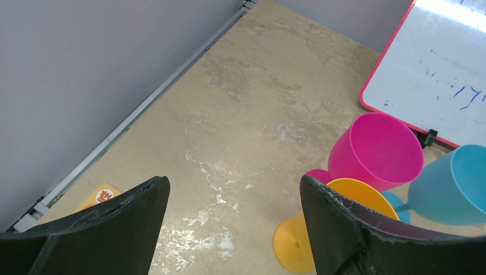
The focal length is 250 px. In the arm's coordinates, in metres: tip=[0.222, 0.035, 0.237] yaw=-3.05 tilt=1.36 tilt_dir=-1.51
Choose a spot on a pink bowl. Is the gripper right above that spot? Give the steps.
Pink bowl: pixel (377, 154)
Going straight down, the gripper lands at: (218, 239)
Gap right in the picture ~ 0.191 m
Gap up in the picture ~ 0.088 m
Picture right, in the arm's axes = (cos(yaw), sin(yaw)) = (cos(-3.05), sin(-3.05)) = (-0.996, -0.091)
Picture up, in the arm's axes = (-sin(yaw), cos(yaw)) = (0.091, -0.996)
Move = gap right * picture right + gap up * picture up = 0.191 * (-0.996, -0.091) + 0.088 * (0.091, -0.996) = (-0.182, -0.105) m
Goal = tip + move = (0.222, 0.035) + (-0.182, -0.105) = (0.040, -0.070) m
Length of the move = sqrt((-0.182)**2 + (-0.105)**2) = 0.210 m
Lined up (within 0.02 m)? 0.210 >= 0.02, so no
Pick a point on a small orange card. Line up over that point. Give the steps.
Small orange card: pixel (105, 192)
Going straight down, the gripper lands at: (218, 239)
Gap right in the picture ~ -0.161 m
Gap up in the picture ~ 0.057 m
Picture right, in the arm's axes = (cos(yaw), sin(yaw)) = (cos(-3.05), sin(-3.05)) = (-0.996, -0.091)
Picture up, in the arm's axes = (-sin(yaw), cos(yaw)) = (0.091, -0.996)
Move = gap right * picture right + gap up * picture up = -0.161 * (-0.996, -0.091) + 0.057 * (0.091, -0.996) = (0.166, -0.042) m
Goal = tip + move = (0.222, 0.035) + (0.166, -0.042) = (0.388, -0.007) m
Length of the move = sqrt(0.166**2 + (-0.042)**2) = 0.171 m
Lined up before moving (within 0.02 m)? 0.171 >= 0.02, so no
